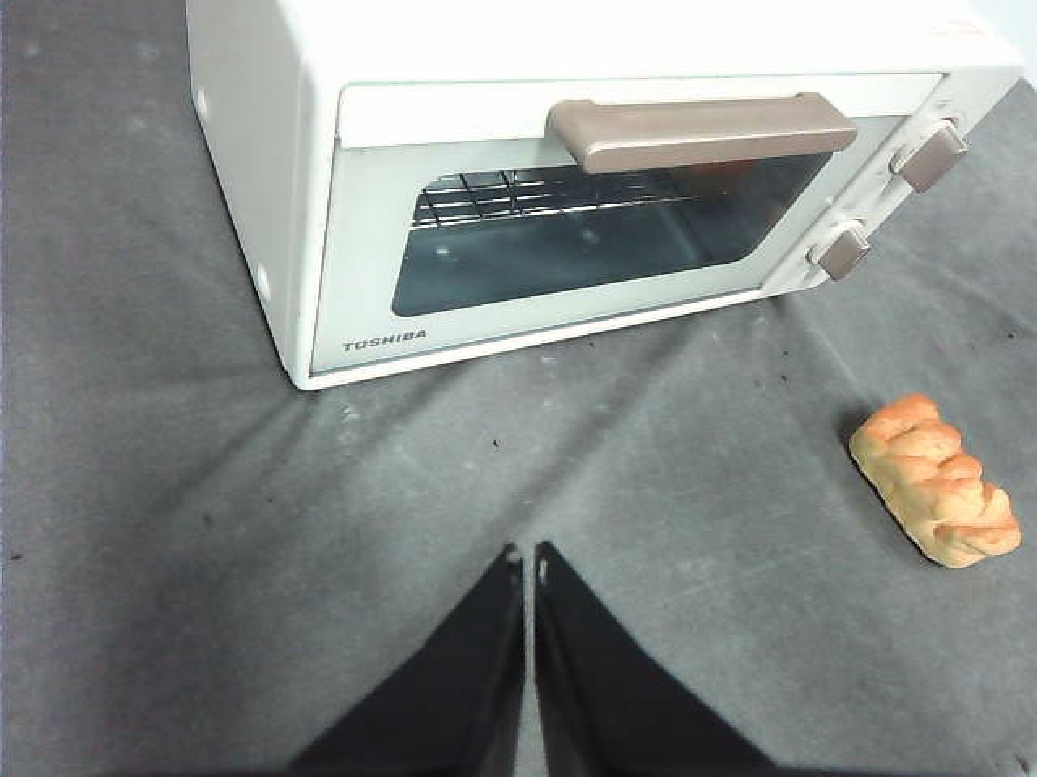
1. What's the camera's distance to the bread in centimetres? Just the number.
41.1
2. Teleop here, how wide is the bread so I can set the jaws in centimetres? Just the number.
5.4
